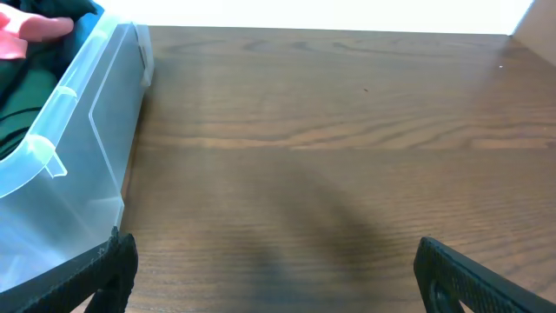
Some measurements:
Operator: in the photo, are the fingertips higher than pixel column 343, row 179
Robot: Nope.
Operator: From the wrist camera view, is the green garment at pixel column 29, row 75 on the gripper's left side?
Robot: Yep.
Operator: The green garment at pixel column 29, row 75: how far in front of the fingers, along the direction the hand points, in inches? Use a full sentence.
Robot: To be level with the green garment at pixel column 29, row 75, the gripper must still advance 6.0in.
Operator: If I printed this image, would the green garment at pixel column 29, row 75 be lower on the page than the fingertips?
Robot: Nope.
